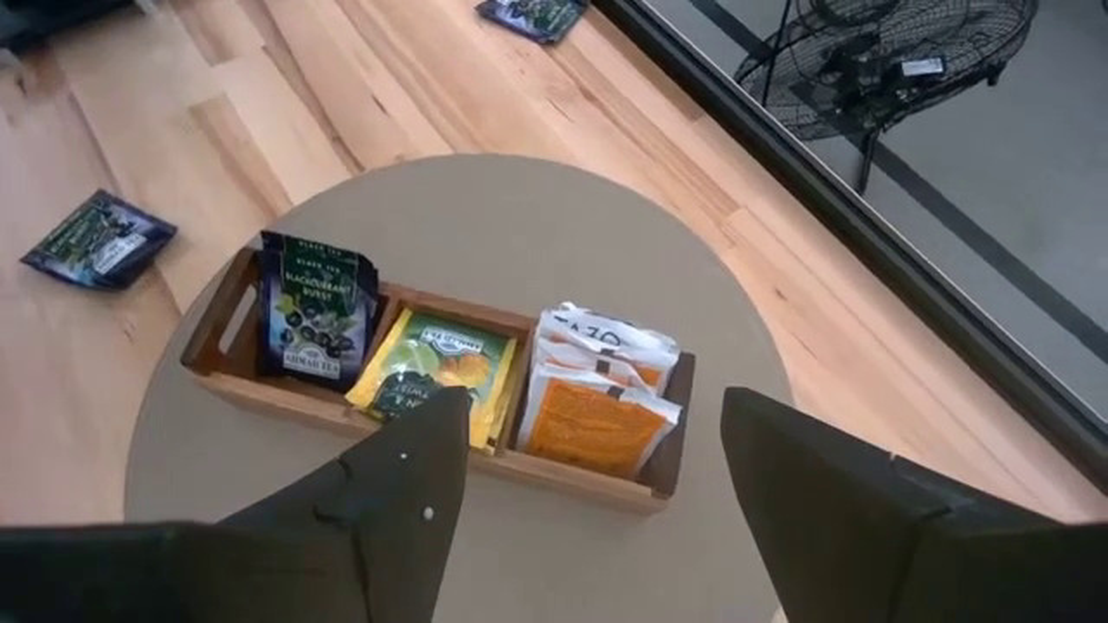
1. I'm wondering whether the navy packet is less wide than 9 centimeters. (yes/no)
yes
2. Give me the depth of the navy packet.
about 30 centimeters
